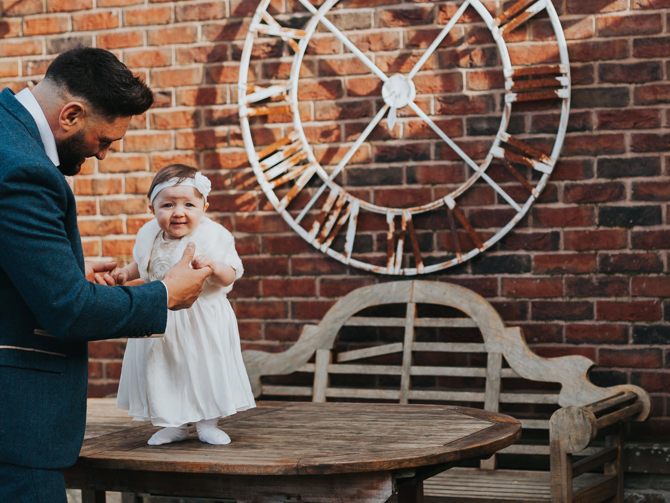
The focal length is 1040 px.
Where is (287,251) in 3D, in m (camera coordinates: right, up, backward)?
(-0.21, 0.00, -4.67)

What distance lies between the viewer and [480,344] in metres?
4.14

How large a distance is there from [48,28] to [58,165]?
2532 millimetres

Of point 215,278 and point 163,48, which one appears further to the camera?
point 163,48

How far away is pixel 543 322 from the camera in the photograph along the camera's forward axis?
4221mm

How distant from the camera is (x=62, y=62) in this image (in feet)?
8.86

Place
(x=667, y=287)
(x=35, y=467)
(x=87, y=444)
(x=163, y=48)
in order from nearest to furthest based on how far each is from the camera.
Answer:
(x=35, y=467) < (x=87, y=444) < (x=667, y=287) < (x=163, y=48)

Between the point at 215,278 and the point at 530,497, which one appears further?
the point at 530,497

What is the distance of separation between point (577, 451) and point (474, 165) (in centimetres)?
137

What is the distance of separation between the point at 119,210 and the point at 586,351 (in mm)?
2269

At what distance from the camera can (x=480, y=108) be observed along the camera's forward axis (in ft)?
14.1

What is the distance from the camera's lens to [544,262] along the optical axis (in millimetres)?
4205

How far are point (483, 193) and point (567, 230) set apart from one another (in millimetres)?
383

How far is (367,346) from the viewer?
448 cm

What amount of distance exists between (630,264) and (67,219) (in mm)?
2309

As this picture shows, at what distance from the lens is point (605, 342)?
4119 mm

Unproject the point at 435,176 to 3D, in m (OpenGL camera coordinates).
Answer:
(0.43, 0.32, -4.38)

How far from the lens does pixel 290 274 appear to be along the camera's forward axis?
4.67 metres

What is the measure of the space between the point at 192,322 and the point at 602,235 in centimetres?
186

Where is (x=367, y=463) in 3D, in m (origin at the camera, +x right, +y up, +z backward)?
(0.08, -0.54, -2.65)

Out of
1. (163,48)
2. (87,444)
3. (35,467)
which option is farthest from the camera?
(163,48)

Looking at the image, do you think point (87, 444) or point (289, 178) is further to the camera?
point (289, 178)

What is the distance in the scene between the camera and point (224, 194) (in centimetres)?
476
